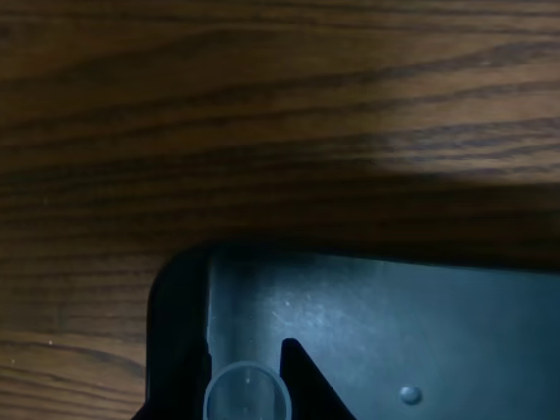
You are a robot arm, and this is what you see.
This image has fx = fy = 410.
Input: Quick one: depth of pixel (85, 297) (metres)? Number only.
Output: 0.160
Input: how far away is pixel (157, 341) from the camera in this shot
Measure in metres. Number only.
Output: 0.159
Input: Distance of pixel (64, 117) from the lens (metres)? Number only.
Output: 0.148
